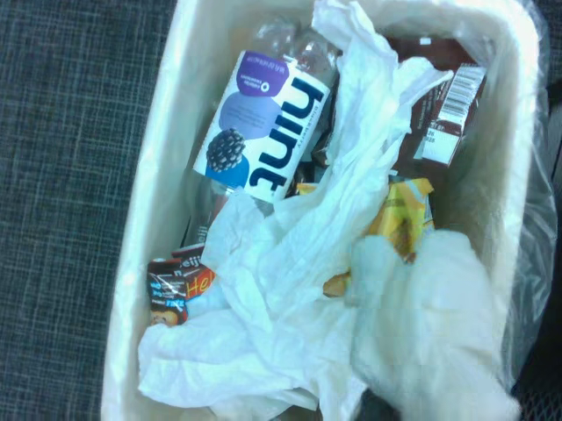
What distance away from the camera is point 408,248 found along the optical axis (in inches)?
14.63

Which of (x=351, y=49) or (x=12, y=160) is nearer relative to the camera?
(x=351, y=49)

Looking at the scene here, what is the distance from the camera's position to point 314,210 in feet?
1.253

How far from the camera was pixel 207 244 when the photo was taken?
1.292 feet

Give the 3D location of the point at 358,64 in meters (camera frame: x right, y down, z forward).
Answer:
(0.052, -0.110, 0.387)

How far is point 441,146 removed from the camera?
1.245ft

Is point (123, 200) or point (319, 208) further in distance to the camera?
point (123, 200)

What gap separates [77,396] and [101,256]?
238 millimetres

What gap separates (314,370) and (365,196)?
0.131m

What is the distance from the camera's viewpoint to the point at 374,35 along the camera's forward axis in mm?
370

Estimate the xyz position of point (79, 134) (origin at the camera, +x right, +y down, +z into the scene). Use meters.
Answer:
(-0.367, -0.139, 0.933)

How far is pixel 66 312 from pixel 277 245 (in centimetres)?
64.9

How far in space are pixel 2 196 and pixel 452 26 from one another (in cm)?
83.4

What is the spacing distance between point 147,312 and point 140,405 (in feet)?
0.218

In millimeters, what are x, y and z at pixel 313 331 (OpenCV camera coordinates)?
(18, 87, 386)

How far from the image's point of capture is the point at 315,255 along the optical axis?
0.388m

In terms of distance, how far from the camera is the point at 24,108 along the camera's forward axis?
3.085 feet

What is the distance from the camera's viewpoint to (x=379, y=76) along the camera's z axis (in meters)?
0.381

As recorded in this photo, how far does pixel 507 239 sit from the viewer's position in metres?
0.346

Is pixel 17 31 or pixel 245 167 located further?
pixel 17 31

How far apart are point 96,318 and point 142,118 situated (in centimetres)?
35.5
